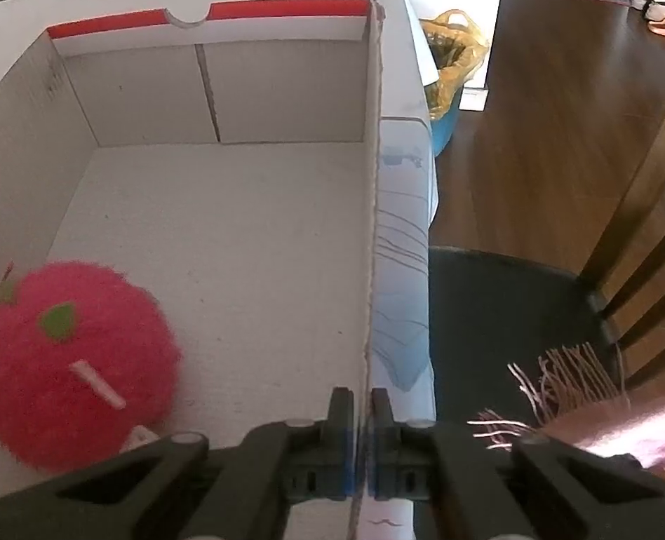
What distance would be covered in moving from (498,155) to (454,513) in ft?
4.806

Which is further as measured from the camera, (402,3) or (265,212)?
(402,3)

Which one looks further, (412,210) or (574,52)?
(574,52)

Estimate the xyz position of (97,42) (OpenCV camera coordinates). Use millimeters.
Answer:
(-150, -143, 286)

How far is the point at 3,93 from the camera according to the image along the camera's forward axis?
247mm

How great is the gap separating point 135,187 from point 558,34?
202.8cm

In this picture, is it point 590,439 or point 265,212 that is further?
point 590,439

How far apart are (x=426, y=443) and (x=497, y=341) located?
555 mm

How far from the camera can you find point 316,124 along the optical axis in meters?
0.342

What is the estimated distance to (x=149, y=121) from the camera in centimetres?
34.4

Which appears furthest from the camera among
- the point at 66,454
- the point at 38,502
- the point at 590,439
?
the point at 590,439

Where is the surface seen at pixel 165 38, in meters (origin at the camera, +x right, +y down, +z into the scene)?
(-0.103, -0.140, 0.287)

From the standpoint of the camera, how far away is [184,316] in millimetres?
280

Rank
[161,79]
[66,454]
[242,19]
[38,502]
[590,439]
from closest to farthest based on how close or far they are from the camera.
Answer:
[38,502] → [66,454] → [242,19] → [161,79] → [590,439]

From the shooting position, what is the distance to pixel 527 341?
0.615m

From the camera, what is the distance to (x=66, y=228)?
32.0 centimetres

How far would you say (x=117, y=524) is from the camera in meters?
0.062

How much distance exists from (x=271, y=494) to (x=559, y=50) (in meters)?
2.082

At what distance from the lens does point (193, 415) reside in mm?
247

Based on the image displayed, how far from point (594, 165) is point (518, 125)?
0.858 ft

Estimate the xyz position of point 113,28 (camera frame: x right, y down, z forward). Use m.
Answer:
(-0.137, -0.148, 0.280)

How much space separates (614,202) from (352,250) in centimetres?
127.4

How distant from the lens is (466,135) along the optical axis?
1475mm
